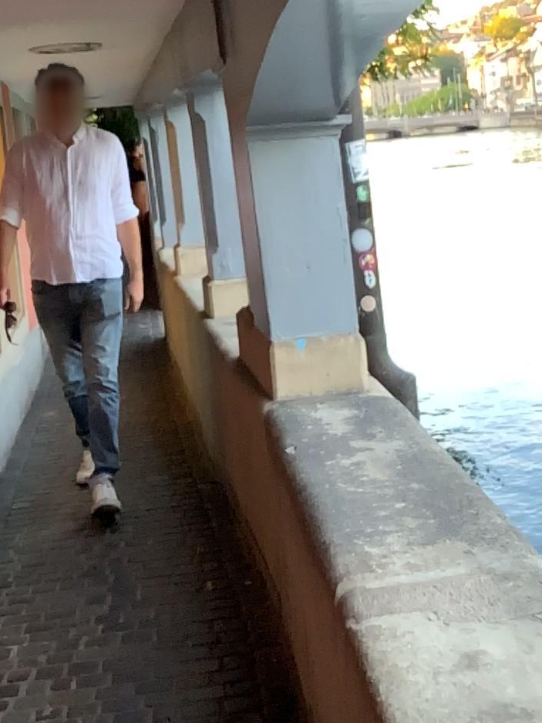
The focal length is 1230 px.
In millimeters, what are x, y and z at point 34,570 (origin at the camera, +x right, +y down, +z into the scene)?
(-850, 744, 4556)

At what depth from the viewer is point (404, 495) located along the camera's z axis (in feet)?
9.33

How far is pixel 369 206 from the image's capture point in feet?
13.6

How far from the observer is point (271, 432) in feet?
11.5

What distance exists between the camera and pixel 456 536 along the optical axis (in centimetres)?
254

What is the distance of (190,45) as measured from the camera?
430cm

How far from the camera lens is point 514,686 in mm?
1873

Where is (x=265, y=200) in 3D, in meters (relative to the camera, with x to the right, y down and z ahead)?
(-0.02, -0.50, 3.85)

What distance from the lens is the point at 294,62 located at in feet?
9.52

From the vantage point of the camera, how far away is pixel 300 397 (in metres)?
3.83

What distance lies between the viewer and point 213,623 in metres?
3.98
